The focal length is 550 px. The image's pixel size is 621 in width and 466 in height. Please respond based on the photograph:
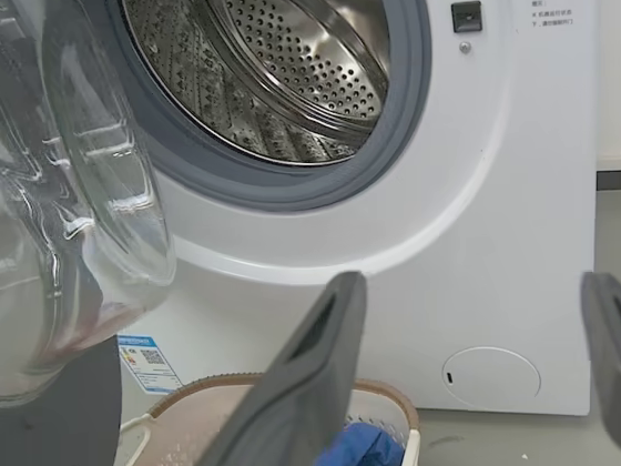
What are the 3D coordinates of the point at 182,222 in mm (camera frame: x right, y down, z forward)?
(-130, -10, 635)

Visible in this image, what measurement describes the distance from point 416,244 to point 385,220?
0.04m

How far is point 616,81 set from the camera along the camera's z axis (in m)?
0.90

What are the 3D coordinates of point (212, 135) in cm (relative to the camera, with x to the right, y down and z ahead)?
(-10.2, -10.5, 65.1)

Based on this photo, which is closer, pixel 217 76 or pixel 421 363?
pixel 421 363

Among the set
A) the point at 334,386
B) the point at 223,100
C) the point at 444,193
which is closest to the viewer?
the point at 334,386

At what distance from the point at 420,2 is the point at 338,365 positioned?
0.39m

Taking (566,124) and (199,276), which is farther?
(199,276)

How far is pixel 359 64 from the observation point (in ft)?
2.83

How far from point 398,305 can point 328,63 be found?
1.488ft

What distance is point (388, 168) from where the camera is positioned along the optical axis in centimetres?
51.4

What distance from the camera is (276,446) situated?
79 mm

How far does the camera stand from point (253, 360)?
0.71m

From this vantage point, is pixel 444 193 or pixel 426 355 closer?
pixel 444 193

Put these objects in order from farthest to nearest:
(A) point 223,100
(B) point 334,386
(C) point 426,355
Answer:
1. (A) point 223,100
2. (C) point 426,355
3. (B) point 334,386

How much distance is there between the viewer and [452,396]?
0.64 meters

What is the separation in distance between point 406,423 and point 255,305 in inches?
8.62

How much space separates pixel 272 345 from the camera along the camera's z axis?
2.196 feet

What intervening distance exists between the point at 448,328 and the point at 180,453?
31.8cm

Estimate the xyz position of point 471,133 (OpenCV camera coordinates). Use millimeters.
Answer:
(134, -86, 457)

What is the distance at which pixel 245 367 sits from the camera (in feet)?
2.39

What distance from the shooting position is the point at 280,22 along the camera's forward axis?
868 millimetres

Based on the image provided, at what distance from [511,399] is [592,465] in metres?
0.12
